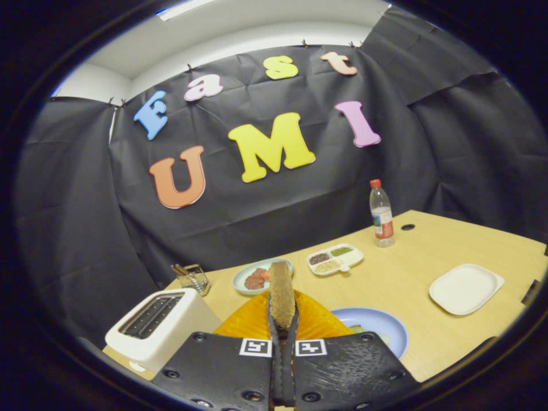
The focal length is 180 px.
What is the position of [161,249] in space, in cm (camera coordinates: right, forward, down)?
(-62.1, 84.0, 27.0)

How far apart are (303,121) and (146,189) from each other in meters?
0.91

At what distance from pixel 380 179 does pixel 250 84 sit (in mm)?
925

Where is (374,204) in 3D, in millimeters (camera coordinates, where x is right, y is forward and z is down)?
(297, 490, -6)

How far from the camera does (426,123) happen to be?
65.4 cm

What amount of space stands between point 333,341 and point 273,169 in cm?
83.3

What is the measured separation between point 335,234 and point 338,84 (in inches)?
37.92

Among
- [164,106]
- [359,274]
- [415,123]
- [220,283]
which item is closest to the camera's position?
[359,274]

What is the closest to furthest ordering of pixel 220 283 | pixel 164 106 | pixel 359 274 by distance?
pixel 359 274 < pixel 220 283 < pixel 164 106

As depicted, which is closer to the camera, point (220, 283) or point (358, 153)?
point (220, 283)

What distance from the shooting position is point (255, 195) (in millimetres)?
850

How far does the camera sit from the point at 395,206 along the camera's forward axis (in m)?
0.83

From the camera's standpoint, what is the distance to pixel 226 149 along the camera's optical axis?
0.84 metres

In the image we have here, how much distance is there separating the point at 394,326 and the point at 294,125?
37.02 inches

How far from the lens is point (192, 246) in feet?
2.78

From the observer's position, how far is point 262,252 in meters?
0.86

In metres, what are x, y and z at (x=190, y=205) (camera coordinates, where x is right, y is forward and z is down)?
(-0.416, 0.845, -0.003)

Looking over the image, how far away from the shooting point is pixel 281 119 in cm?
82.1

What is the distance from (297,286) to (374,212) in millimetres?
337

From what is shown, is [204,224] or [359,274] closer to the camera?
[359,274]

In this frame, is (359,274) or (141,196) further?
(141,196)

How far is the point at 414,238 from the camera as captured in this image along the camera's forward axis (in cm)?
46.3

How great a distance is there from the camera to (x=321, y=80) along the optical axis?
0.77m
